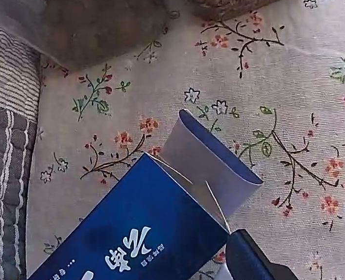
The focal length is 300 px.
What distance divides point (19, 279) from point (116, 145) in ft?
0.41

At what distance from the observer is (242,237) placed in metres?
0.10

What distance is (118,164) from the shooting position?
0.605ft

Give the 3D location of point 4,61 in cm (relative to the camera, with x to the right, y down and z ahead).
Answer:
(-10.8, -5.4, 17.2)

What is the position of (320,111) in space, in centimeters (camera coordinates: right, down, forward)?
(8.7, -1.7, 16.0)

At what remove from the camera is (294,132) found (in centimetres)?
16.1

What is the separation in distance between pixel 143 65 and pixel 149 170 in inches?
3.37

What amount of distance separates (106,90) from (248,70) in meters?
0.09

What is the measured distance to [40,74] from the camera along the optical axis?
0.22 m

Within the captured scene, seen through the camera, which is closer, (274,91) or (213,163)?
(213,163)

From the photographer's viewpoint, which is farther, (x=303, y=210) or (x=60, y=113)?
(x=60, y=113)

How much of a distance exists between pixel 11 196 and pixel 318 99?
206 mm

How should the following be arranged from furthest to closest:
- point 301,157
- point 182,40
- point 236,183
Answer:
point 182,40
point 301,157
point 236,183

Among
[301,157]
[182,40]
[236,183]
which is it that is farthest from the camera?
[182,40]

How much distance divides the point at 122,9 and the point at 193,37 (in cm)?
4.8

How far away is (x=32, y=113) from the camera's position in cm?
20.6

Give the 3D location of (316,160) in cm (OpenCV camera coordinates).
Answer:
(8.2, 1.0, 15.6)

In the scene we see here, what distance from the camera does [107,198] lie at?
5.43 inches

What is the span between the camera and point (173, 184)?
5.23 inches

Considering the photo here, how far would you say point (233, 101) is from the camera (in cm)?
17.4

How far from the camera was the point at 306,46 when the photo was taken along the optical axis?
16.8 centimetres

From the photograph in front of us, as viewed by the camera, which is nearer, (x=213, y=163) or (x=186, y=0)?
(x=213, y=163)

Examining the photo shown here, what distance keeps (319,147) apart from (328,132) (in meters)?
0.01
